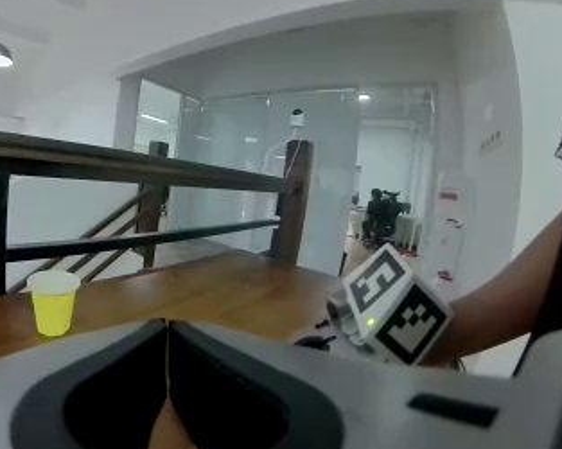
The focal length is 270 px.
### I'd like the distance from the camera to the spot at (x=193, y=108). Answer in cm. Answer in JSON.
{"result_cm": 420.3}

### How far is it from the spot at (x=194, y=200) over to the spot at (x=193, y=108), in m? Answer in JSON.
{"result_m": 1.596}

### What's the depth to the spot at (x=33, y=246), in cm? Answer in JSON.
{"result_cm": 39.7}

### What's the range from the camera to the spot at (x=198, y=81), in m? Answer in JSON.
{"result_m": 3.699}

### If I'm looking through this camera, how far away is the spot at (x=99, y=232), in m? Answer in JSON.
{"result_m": 1.949}

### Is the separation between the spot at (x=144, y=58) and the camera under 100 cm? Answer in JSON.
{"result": false}

